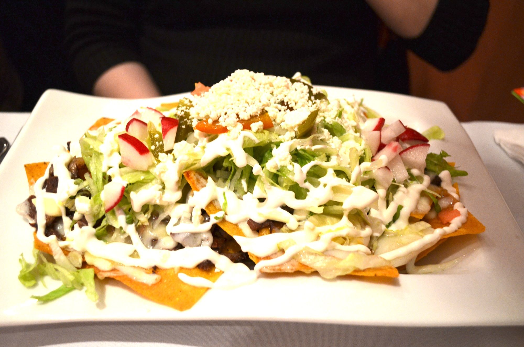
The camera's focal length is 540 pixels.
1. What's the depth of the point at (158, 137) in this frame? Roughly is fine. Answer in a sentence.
Relative to the camera, the point at (158, 137) sits at a depth of 30 centimeters.
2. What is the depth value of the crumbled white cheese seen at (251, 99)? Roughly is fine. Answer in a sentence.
Looking through the camera, the crumbled white cheese seen at (251, 99) is about 30 centimeters away.
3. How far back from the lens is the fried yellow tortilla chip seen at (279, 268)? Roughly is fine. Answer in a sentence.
The image puts the fried yellow tortilla chip seen at (279, 268) at a depth of 27 centimeters.
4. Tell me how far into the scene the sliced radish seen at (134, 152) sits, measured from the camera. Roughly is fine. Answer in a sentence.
The estimated depth of the sliced radish seen at (134, 152) from the camera is 29 centimeters.
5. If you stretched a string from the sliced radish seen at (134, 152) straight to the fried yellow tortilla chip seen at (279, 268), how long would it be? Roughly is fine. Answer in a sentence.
The distance from the sliced radish seen at (134, 152) to the fried yellow tortilla chip seen at (279, 268) is 10 centimeters.
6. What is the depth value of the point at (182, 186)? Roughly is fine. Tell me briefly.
The depth of the point at (182, 186) is 29 centimeters.
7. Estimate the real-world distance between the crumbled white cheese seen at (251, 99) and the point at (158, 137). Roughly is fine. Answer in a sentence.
A string stretched from the crumbled white cheese seen at (251, 99) to the point at (158, 137) would measure 6 centimeters.
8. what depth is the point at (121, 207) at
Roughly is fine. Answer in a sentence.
The point at (121, 207) appears at a camera distance of 29 centimeters.
